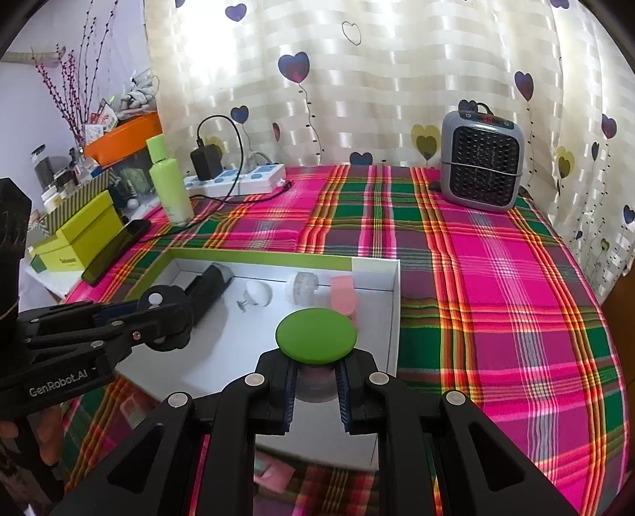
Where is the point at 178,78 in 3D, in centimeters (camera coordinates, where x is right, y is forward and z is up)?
(-32.9, 42.1, 43.7)

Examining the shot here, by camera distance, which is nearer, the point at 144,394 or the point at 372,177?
the point at 144,394

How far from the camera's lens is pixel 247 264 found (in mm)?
228

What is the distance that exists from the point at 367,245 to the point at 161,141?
13.03 inches

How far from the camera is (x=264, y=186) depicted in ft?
1.302

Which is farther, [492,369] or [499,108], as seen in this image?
[499,108]

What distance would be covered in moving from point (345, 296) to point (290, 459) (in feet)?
0.391

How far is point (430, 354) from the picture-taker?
0.158 meters

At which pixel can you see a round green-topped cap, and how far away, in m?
(316, 336), 0.097 m

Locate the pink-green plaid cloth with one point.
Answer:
[499,280]

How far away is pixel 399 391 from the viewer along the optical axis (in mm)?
68

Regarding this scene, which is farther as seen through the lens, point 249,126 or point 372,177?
point 249,126

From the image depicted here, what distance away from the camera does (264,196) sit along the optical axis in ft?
1.310

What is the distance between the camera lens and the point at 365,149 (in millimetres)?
458

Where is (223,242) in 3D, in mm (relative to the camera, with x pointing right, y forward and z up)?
(-120, 305, 20)

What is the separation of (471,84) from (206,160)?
1.721 ft

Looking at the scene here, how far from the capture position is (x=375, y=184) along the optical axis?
15.02 inches

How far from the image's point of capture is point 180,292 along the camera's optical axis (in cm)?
15.5

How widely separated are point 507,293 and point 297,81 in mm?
473
